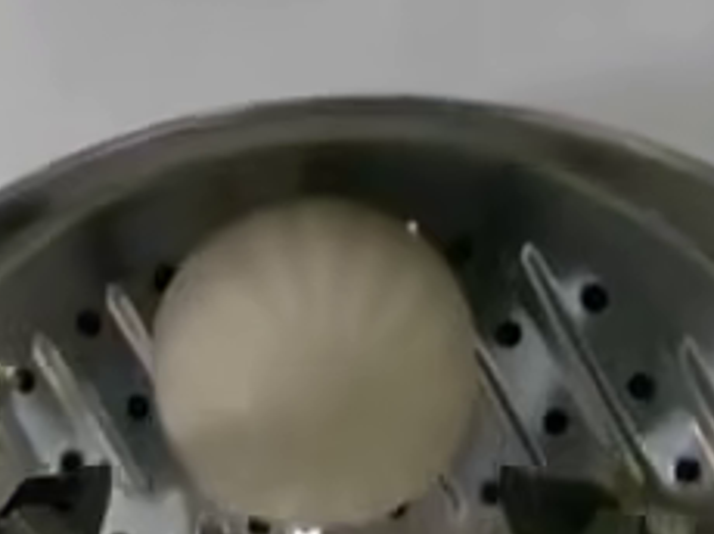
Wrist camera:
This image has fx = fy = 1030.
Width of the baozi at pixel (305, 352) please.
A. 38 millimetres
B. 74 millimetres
B.
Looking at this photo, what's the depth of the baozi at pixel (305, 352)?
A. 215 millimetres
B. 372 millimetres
A.
